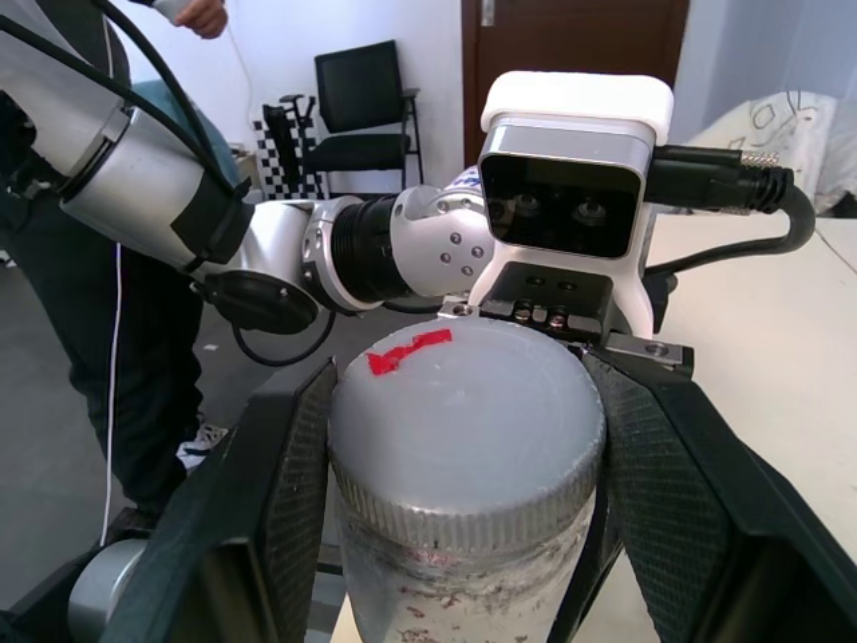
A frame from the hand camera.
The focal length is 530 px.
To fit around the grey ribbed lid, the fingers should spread 5 cm.
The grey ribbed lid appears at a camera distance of 9 cm.
